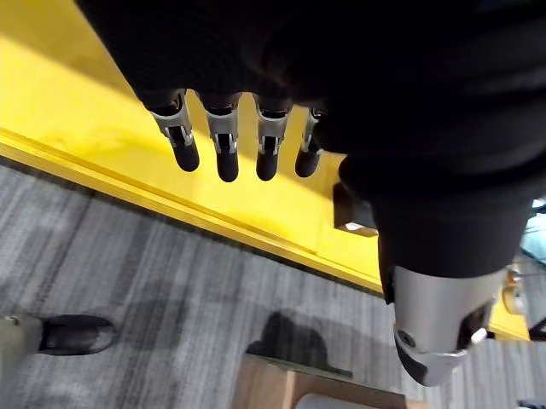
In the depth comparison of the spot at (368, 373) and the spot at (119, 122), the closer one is the spot at (119, 122).
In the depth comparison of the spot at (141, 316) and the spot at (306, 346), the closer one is the spot at (141, 316).
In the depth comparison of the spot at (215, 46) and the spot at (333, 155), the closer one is the spot at (215, 46).
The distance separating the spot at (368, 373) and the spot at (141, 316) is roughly 63cm.
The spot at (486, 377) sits 103cm from the camera.
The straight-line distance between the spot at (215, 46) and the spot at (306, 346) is 73cm.
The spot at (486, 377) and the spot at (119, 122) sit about 148cm from each other.
